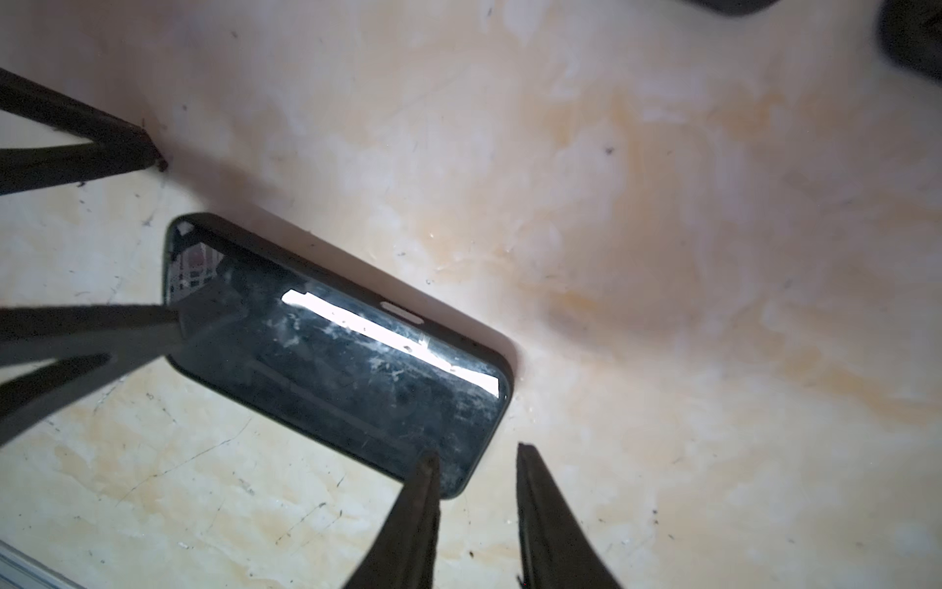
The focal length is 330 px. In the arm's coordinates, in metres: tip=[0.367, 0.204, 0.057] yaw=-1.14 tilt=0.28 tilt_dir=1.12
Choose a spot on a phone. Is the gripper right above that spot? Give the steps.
Phone: pixel (336, 357)
Where the gripper would land: (491, 398)
Error right in the picture ≈ -0.064 m
Error up in the picture ≈ 0.012 m
Picture right, in the arm's axes = (cos(yaw), sin(yaw)) = (cos(-1.14), sin(-1.14)) = (0.418, -0.909)
Picture up, in the arm's axes = (-sin(yaw), cos(yaw)) = (0.909, 0.418)
Move = error right × picture right + error up × picture up = -0.064 × (0.418, -0.909) + 0.012 × (0.909, 0.418) = (-0.016, 0.063) m
Goal = tip + move = (0.367, 0.204) + (-0.016, 0.063) = (0.351, 0.267) m
Distance to move = √((-0.016)² + 0.063²) = 0.065 m
Lined up (within 0.02 m)? 0.065 ≥ 0.02, so no
